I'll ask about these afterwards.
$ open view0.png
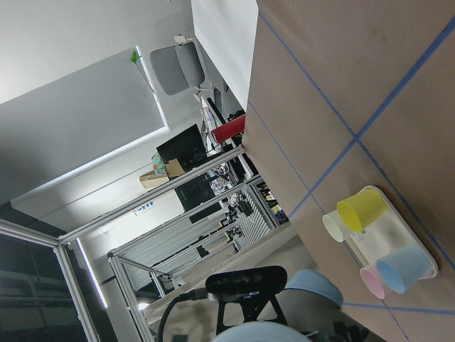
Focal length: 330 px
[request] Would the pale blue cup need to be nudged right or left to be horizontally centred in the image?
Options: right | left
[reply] left
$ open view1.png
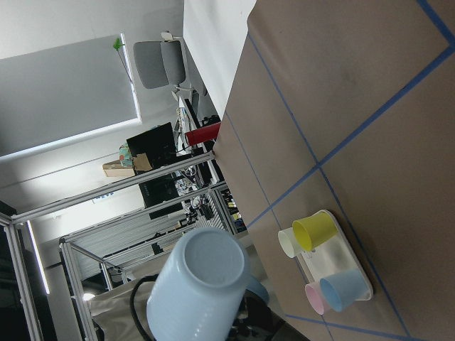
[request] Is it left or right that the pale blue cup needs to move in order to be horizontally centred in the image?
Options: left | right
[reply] left
